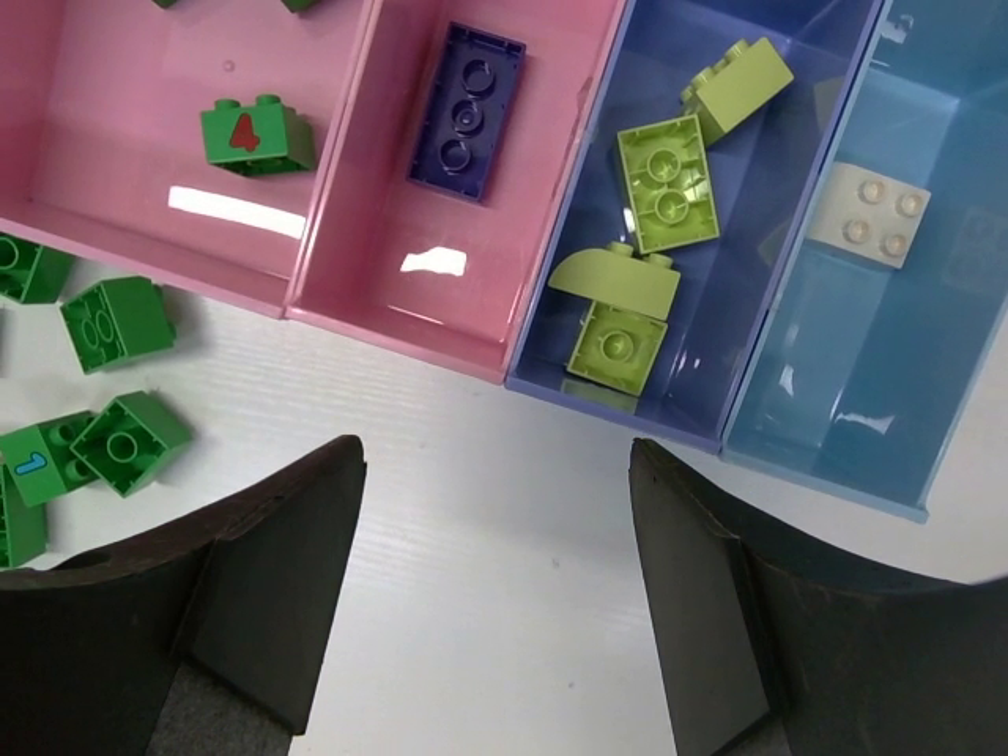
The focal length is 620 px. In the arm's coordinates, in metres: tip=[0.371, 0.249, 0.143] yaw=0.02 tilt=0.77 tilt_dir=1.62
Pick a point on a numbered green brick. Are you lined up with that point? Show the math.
Numbered green brick: pixel (257, 140)
Spot straight below the gripper: (517, 389)
Offset right in the image ≈ -0.095 m
Offset up in the image ≈ 0.098 m
Image right, in the arm's axes = (cos(yaw), sin(yaw)) = (cos(0.02), sin(0.02)) = (1.000, 0.020)
Image up, in the arm's axes = (-sin(yaw), cos(yaw)) = (-0.020, 1.000)
Move = offset right × image right + offset up × image up = -0.095 × (1.000, 0.020) + 0.098 × (-0.020, 1.000) = (-0.097, 0.096) m
Target = tip + move = (0.371, 0.249) + (-0.097, 0.096) = (0.274, 0.345) m
Length of the move = √((-0.097)² + 0.096²) = 0.136 m
Lined up (within 0.02 m)? 0.136 ≥ 0.02, so no
